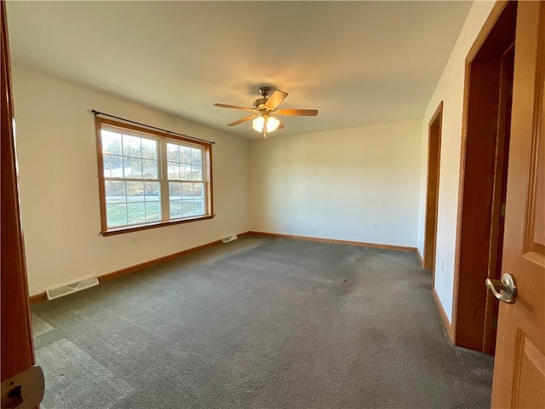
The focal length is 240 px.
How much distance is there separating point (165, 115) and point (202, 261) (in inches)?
94.7

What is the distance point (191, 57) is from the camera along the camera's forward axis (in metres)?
2.16

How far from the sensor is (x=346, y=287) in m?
2.84

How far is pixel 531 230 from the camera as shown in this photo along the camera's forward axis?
68 cm

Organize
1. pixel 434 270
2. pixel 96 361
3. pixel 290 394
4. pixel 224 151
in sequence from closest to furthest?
pixel 290 394 < pixel 96 361 < pixel 434 270 < pixel 224 151

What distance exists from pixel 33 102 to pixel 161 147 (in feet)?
5.08

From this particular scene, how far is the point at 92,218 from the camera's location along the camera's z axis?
2982mm

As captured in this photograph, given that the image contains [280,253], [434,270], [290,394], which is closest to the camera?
[290,394]

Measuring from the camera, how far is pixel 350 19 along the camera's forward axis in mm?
1687

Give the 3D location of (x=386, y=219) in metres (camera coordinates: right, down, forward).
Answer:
(2.16, 0.28, 4.55)

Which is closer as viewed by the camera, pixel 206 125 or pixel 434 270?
pixel 434 270

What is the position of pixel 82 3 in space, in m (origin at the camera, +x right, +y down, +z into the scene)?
(-1.24, -1.30, 1.55)

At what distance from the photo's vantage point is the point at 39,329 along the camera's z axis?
2.05m

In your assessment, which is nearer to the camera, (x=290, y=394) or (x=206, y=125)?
(x=290, y=394)

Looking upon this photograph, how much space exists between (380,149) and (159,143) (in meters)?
3.88

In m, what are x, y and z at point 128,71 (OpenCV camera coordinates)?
(-1.46, -1.34, 2.41)

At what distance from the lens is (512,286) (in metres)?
0.73

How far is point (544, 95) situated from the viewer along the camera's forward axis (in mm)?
645

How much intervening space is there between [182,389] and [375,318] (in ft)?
5.45

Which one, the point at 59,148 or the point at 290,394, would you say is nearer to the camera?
the point at 290,394

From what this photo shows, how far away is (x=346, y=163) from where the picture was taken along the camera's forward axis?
4.82m

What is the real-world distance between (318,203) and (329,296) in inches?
110

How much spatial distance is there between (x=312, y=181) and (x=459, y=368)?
3.98m
